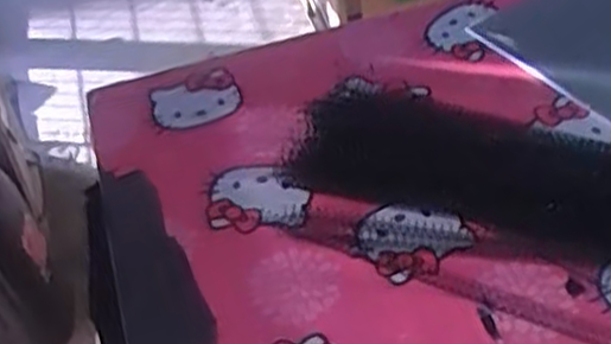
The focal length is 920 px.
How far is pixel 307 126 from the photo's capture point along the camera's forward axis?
748mm

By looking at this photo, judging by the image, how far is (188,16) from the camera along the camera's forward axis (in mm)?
2776

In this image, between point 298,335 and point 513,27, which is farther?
point 513,27

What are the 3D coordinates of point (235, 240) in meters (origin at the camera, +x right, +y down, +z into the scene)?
(-0.053, 0.052, 0.698)

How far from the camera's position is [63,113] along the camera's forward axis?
2.424m

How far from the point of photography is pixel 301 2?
2.889m

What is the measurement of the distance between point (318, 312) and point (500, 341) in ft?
0.398

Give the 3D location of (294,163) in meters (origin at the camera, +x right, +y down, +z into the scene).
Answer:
(-0.008, -0.007, 0.723)

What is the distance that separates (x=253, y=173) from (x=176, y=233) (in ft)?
0.277

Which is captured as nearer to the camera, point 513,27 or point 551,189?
point 551,189

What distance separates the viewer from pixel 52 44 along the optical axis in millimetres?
2698

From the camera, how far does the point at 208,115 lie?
2.687 ft

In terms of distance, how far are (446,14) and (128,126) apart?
1.046ft

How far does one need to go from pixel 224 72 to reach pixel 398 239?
0.867 ft

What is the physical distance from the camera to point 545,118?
77.1 centimetres

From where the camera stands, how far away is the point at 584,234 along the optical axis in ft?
2.123

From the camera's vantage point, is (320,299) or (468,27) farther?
(468,27)

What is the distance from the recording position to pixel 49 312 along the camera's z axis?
1.675m

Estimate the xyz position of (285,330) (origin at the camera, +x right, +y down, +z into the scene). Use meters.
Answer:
(-0.014, 0.106, 0.621)

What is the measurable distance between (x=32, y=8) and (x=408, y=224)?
2381mm

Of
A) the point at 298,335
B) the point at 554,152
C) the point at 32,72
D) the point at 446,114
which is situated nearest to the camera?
the point at 298,335

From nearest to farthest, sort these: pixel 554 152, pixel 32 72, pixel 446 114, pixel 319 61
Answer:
pixel 554 152 < pixel 446 114 < pixel 319 61 < pixel 32 72

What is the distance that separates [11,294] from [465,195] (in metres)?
1.171
